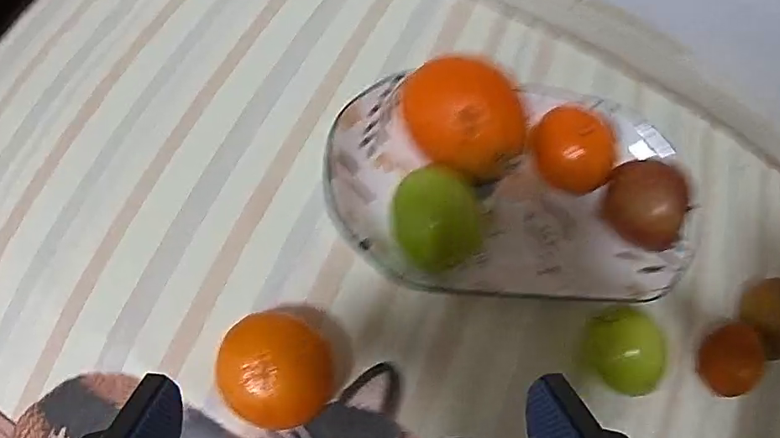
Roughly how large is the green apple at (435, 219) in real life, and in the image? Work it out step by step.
Real span ≈ 5.8 cm
Edge pixels: (414, 170), (456, 264)
Span in the image = √((456 − 414)² + (264 − 170)²) = 103 px
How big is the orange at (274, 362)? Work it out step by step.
Real span ≈ 6.3 cm
Edge pixels: (274, 311), (274, 429)
Span in the image = 429 − 311 = 118 px
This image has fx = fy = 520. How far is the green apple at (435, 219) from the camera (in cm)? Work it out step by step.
Distance = focal length × real span / span in the image = 520 × 5.8 / 103 = 29.3 cm
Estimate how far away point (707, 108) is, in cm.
39.3
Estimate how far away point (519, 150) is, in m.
0.295
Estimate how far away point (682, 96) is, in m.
0.397
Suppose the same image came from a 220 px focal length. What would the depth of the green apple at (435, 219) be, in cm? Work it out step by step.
Distance = focal length × real span / span in the image = 220 × 5.8 / 103 = 12.4 cm
